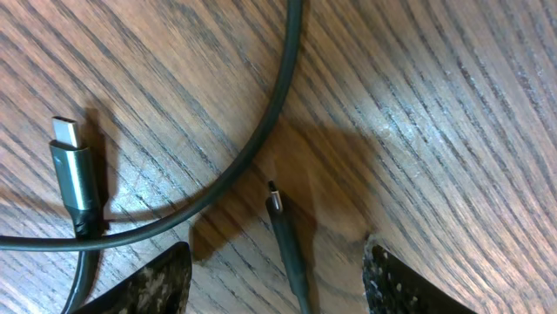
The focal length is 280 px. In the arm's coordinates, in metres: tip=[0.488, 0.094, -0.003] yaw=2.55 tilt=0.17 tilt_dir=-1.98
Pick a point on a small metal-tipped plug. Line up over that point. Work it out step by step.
Small metal-tipped plug: at (274, 200)
Spot straight below the gripper: (276, 256)
Error right in the picture ~ -0.001 m
Error up in the picture ~ 0.021 m
Picture right, in the arm's axes = (cos(yaw), sin(yaw)) = (cos(2.55), sin(2.55)) = (-0.830, 0.558)
Picture up, in the arm's axes = (-sin(yaw), cos(yaw)) = (-0.558, -0.830)
Move = error right * picture right + error up * picture up = -0.001 * (-0.830, 0.558) + 0.021 * (-0.558, -0.830) = (-0.011, -0.018) m
Target = tip + move = (0.488, 0.094) + (-0.011, -0.018) = (0.477, 0.076) m
Length of the move = sqrt((-0.011)**2 + (-0.018)**2) = 0.021 m
Lined up before moving (within 0.02 m)? 0.021 >= 0.02, so no
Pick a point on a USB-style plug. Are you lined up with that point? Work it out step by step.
USB-style plug: at (74, 170)
Spot straight below the gripper: (276, 256)
Error right in the picture ~ -0.059 m
Error up in the picture ~ 0.032 m
Picture right, in the arm's axes = (cos(yaw), sin(yaw)) = (cos(2.55), sin(2.55)) = (-0.830, 0.558)
Picture up, in the arm's axes = (-sin(yaw), cos(yaw)) = (-0.558, -0.830)
Move = error right * picture right + error up * picture up = -0.059 * (-0.830, 0.558) + 0.032 * (-0.558, -0.830) = (0.031, -0.059) m
Target = tip + move = (0.488, 0.094) + (0.031, -0.059) = (0.519, 0.035) m
Length of the move = sqrt(0.031**2 + (-0.059)**2) = 0.067 m
Lined up (within 0.02 m)? 0.067 >= 0.02, so no
